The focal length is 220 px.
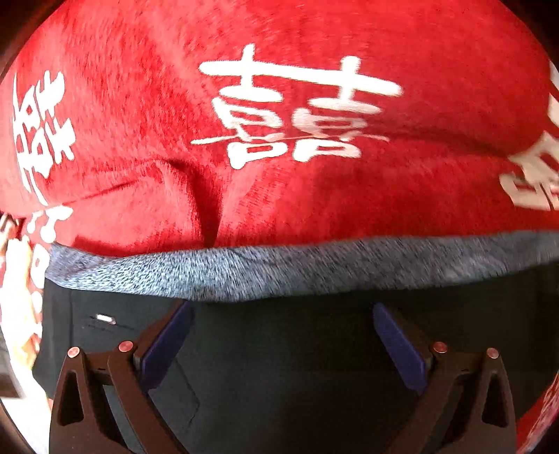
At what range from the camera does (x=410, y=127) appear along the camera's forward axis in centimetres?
13.9

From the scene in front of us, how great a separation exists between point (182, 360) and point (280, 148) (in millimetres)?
178

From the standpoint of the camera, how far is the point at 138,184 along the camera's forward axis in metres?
0.169

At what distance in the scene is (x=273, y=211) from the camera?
14.6cm

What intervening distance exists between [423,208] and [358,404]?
0.415 ft

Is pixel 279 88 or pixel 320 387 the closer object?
pixel 320 387

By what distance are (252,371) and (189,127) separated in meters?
0.195

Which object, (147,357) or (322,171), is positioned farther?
(322,171)

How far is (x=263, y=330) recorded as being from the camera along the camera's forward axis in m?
0.115

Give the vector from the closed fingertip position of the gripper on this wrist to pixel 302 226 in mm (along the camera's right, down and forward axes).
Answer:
(13, -42, 5)

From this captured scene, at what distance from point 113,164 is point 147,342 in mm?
191

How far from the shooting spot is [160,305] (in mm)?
122

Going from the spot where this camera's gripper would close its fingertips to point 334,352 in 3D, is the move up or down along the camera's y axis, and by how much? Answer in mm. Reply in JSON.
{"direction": "down", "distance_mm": 29}

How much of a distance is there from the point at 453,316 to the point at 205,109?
242 mm

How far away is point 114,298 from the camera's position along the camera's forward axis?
0.407 feet

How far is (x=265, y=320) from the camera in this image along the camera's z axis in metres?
0.117

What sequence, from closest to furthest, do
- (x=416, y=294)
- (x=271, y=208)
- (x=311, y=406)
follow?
(x=311, y=406)
(x=416, y=294)
(x=271, y=208)

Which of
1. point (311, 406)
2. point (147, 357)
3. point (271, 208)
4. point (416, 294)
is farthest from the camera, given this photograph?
point (271, 208)

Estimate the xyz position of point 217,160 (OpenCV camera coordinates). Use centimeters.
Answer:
(-6.2, -7.6, 19.5)

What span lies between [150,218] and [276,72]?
0.150 meters

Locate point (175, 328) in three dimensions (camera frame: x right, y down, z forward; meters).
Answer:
(-0.052, 0.044, 0.089)

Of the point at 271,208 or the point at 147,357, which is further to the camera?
the point at 271,208

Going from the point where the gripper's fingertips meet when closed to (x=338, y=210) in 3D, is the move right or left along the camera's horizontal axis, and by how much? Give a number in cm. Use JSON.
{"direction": "right", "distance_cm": 3.6}

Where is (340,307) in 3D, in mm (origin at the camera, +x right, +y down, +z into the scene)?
(34, 40, 117)

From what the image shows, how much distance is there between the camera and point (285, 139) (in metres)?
0.179

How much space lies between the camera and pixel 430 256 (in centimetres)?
11.5

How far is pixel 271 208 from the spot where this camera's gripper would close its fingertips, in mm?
58
